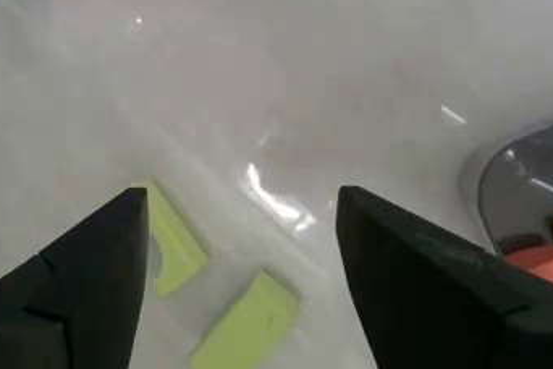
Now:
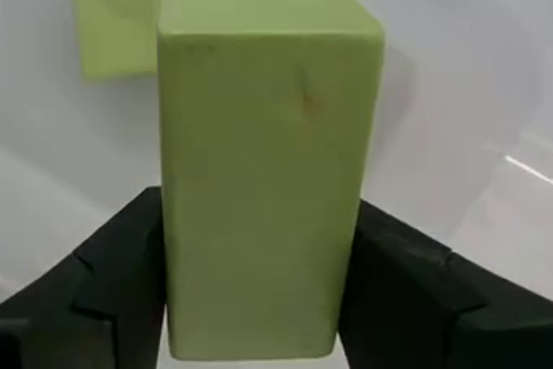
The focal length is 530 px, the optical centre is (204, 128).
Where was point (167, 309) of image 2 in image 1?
on the gripper
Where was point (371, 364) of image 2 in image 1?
on the gripper
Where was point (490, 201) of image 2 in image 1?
out of view
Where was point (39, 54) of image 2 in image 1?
out of view
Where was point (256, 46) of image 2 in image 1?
out of view
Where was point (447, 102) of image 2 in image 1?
out of view
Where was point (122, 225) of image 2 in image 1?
on the gripper
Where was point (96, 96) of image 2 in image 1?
out of view
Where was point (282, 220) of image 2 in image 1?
out of view
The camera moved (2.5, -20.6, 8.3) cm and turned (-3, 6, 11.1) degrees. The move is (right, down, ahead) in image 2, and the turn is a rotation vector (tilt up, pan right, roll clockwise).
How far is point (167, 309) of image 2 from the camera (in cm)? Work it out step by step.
Same point in image 1: it moves with the camera, so can't triangulate
Depth ≈ 9.1 cm
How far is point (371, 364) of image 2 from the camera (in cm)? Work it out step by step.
Same point in image 1: it moves with the camera, so can't triangulate
Depth ≈ 8.1 cm
